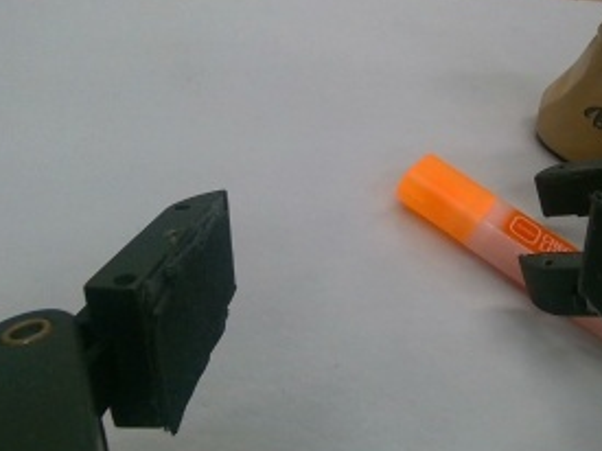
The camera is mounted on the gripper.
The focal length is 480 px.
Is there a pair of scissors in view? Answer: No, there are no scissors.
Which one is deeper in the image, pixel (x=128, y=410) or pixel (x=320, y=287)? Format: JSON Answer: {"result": "pixel (x=320, y=287)"}
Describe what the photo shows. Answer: Two dark gripper fingers reach in from the left and right over a plain, pale surface. An orange-capped highlighter lies at an angle on the right, partly hidden by the right finger. A tan object with dark markings is partly visible at the upper right edge.
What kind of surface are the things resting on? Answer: A plain, pale grey or white surface.
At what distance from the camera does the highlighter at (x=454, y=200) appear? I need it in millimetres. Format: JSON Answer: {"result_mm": 184}
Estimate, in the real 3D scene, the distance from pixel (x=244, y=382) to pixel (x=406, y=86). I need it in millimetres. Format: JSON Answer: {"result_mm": 199}
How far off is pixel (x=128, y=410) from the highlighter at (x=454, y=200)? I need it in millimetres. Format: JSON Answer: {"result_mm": 146}
